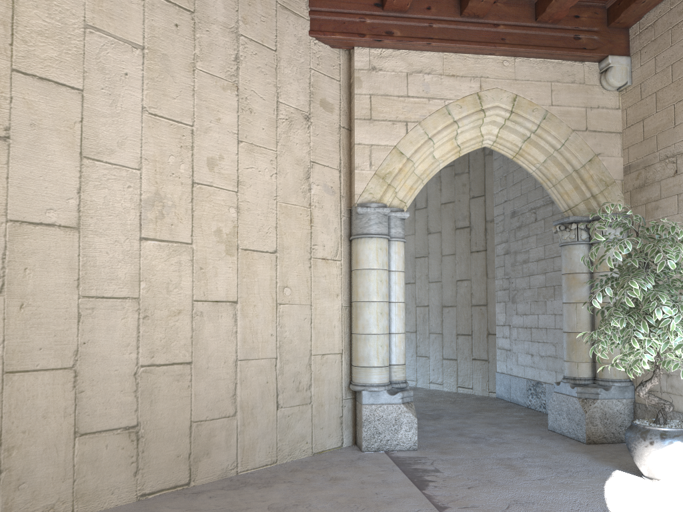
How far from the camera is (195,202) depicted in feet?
11.1

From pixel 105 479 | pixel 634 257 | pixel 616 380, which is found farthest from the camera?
pixel 616 380

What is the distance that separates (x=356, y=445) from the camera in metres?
4.35

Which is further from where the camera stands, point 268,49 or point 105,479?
point 268,49

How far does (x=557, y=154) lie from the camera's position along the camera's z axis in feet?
15.1

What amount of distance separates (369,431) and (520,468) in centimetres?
104

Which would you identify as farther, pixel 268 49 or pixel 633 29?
pixel 633 29

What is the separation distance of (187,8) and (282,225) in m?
1.39

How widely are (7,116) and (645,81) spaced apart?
417cm

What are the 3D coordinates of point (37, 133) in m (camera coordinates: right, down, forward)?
(-1.40, -0.69, 2.72)

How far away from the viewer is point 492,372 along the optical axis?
277 inches

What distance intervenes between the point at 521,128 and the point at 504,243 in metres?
2.39

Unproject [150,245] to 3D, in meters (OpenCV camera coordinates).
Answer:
(-1.02, -0.20, 3.15)

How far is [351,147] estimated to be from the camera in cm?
445

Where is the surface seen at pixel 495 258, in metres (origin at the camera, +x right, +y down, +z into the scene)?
(1.84, -0.30, 7.07)

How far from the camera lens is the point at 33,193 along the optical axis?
2.70 meters

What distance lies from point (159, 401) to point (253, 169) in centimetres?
152

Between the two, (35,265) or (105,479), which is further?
(105,479)

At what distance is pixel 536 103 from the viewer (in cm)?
454

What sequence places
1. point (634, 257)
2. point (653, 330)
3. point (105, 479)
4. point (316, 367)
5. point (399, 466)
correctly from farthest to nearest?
point (316, 367) → point (399, 466) → point (634, 257) → point (653, 330) → point (105, 479)

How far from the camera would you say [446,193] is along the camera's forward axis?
775 centimetres

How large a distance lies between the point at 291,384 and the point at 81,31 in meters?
2.36

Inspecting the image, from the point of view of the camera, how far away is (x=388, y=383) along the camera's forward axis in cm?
424
